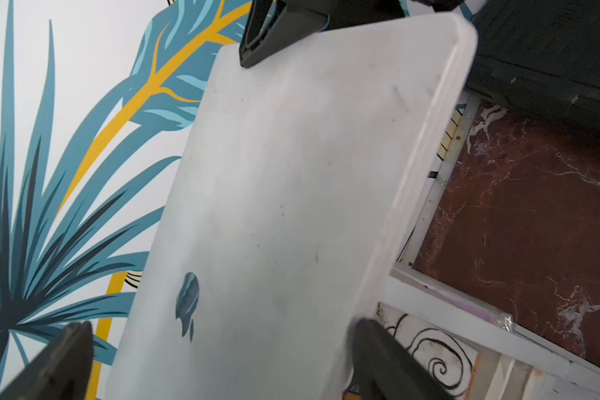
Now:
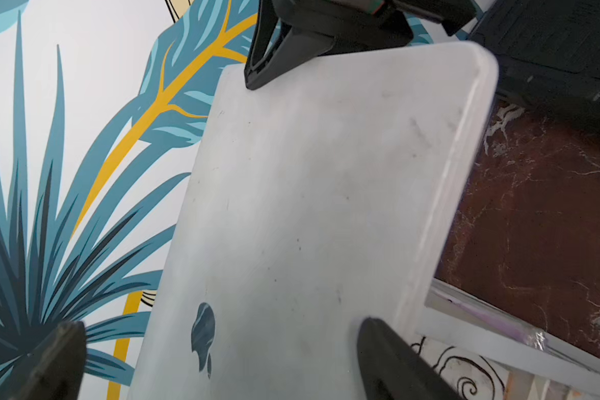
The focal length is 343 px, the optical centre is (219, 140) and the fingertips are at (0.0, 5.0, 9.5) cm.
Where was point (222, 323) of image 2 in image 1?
[205, 290]
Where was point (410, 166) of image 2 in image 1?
[389, 130]
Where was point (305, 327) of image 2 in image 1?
[284, 287]
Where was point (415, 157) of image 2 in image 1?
[394, 122]
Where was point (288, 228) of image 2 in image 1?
[275, 197]
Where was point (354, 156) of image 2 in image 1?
[339, 125]
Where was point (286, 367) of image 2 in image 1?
[265, 326]
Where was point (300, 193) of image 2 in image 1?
[288, 164]
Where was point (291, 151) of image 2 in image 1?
[281, 124]
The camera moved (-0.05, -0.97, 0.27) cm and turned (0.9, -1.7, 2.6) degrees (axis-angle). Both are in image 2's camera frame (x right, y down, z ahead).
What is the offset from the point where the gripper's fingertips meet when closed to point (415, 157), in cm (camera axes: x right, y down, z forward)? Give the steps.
Same point in image 1: (394, 122)
Lens distortion: small
Corrected for the turn = (394, 122) rotated by (-0.9, 1.7, -2.6) degrees = (406, 119)
Disparity in y = 119 - 157 = -38 px
Pixels from centre = 119 - 140 = -21 px
Depth = (focal length · move down - pixels from centre · move ahead) / disparity = (343 · (-0.97) - (-21) · 0.27) / (-38) = (-332.71 - (-5.67)) / (-38) = -327.04 / (-38) = 8.6 cm
Right of the camera = (x - centre x) · depth / focal length = (415 - 219) · 8.6 / 343 = 4.9 cm
Down from the camera = (y - centre y) · depth / focal length = (157 - 140) · 8.6 / 343 = 0.4 cm
From the fingertips = (right, down, depth) - fingertips = (4.9, 0.4, 8.6) - (0.0, 5.0, 9.5) = (4.9, -4.6, -0.9) cm
Would the fingertips close on that exact spot? no
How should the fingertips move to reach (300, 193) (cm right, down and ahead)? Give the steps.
Same point in image 1: (288, 164)
Lens distortion: small, but non-square pixels can throw off triangulation
Depth ≈ 14.2 cm
Right of the camera = (x - centre x) · depth / focal length = (300 - 219) · 14.2 / 343 = 3.4 cm
Down from the camera = (y - centre y) · depth / focal length = (193 - 140) · 14.2 / 343 = 2.2 cm
From the fingertips = (right, down, depth) - fingertips = (3.4, 2.2, 14.2) - (0.0, 5.0, 9.5) = (3.4, -2.8, 4.7) cm
Would the fingertips close on that exact spot? no
